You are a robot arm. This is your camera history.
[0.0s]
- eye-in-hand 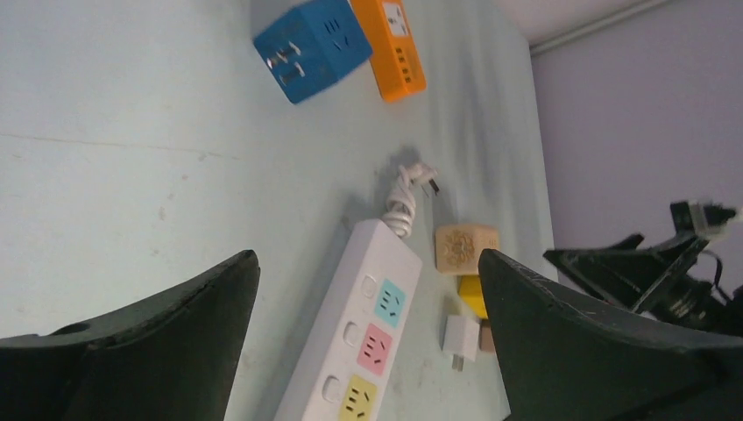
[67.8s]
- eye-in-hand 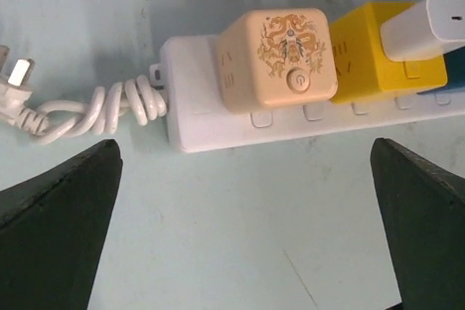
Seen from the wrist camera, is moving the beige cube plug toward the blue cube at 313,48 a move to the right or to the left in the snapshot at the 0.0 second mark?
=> left
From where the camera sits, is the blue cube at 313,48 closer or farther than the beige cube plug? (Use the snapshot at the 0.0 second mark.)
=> closer
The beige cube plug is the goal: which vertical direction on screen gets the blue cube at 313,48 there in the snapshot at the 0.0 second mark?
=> down
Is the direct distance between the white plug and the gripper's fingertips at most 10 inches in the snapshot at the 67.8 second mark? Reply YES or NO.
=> YES
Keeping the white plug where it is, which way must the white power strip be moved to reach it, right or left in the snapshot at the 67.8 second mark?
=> right
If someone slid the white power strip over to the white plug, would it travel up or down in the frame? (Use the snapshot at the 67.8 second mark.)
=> up
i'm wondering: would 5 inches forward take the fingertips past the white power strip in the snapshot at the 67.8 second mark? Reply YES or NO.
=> YES
